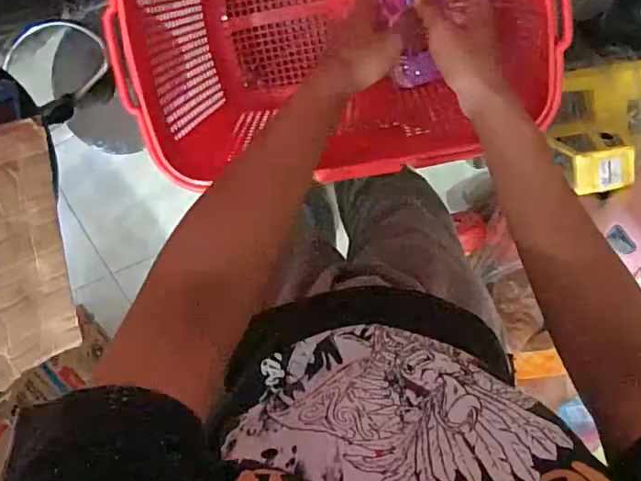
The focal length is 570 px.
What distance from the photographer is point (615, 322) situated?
35.1cm

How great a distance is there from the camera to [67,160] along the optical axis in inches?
55.27

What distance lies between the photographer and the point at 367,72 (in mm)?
482

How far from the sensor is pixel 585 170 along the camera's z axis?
886mm

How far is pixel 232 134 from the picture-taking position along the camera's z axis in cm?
65.6

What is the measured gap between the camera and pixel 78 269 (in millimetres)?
1546

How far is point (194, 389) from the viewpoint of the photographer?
34.4cm

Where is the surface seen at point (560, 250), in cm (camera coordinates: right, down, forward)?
(17.4, 0.8, 38.6)

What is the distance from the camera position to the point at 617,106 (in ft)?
2.982

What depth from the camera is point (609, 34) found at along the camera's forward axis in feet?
2.947

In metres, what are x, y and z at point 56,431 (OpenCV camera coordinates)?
(-0.143, 0.103, 0.270)

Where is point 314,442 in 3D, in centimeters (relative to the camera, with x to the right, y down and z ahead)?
(-0.5, 12.2, 32.7)
